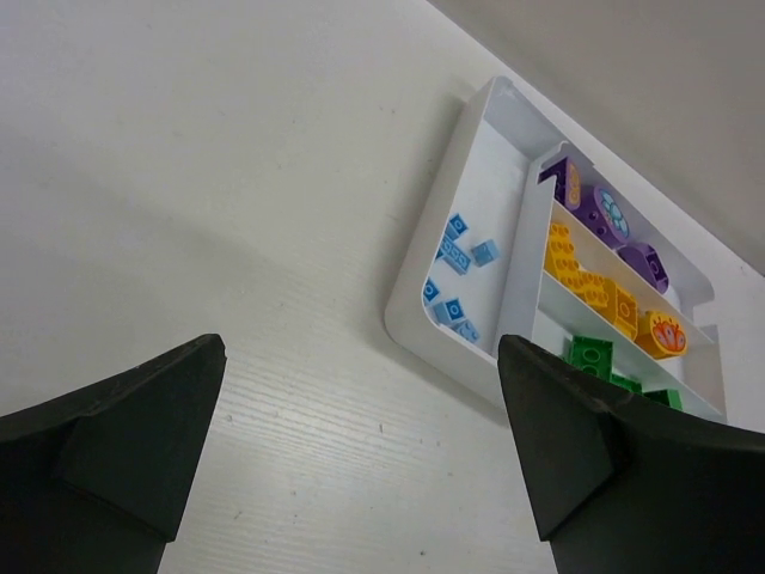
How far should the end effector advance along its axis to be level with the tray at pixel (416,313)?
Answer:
8.0 centimeters.
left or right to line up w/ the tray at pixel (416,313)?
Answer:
Right.
